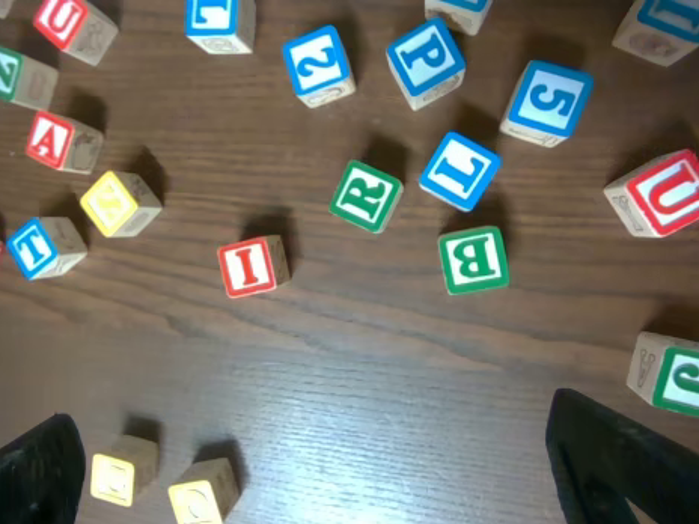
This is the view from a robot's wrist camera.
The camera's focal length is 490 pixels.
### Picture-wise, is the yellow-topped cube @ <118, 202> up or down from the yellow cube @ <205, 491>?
up

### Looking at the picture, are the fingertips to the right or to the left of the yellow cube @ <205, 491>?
right

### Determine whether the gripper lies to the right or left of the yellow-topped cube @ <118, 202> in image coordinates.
right

